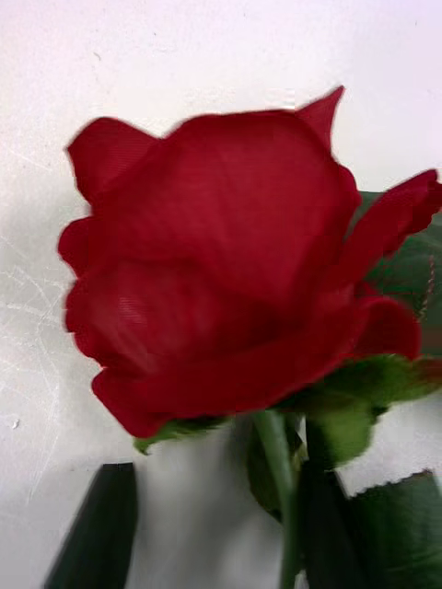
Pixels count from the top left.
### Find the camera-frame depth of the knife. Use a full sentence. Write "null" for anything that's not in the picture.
null

